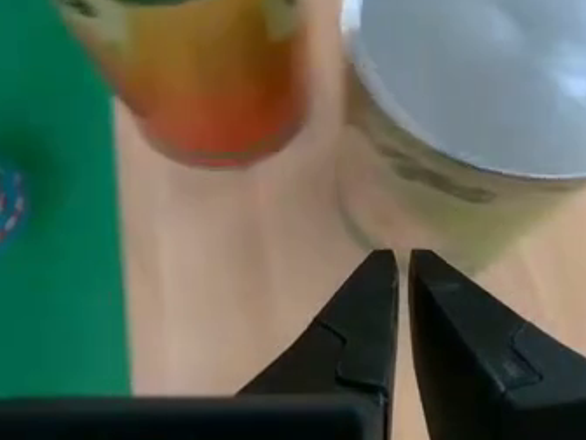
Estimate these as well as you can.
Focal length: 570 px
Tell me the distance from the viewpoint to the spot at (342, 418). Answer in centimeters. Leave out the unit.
3.6
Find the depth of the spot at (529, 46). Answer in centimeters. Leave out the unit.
11.8
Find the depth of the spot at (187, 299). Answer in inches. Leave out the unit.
7.5
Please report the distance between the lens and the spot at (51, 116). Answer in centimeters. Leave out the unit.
37.4
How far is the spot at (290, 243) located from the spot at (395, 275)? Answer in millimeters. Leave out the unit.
102
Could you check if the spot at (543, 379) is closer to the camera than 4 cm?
No
